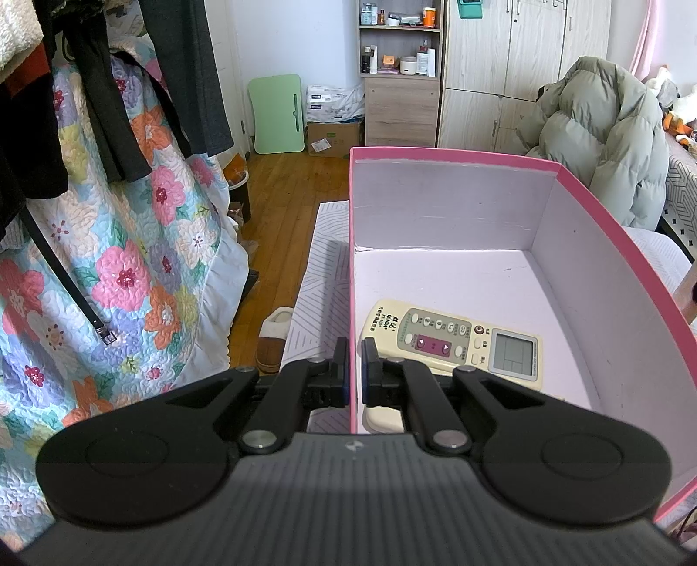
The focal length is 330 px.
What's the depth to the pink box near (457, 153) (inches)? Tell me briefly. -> The pink box near (457, 153) sits 10.1 in from the camera.
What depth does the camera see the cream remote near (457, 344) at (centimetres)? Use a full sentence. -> The range from the camera to the cream remote near (457, 344) is 22.4 cm.
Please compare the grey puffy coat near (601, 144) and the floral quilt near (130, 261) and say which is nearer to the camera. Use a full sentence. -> Between the floral quilt near (130, 261) and the grey puffy coat near (601, 144), the nearer to the camera turns out to be the floral quilt.
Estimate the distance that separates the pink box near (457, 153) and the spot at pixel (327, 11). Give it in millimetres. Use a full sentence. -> The estimated distance from the spot at pixel (327, 11) to the pink box near (457, 153) is 2045 mm.
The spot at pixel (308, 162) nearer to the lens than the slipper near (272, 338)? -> No
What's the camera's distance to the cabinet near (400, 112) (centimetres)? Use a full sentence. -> The cabinet near (400, 112) appears at a camera distance of 179.5 cm.
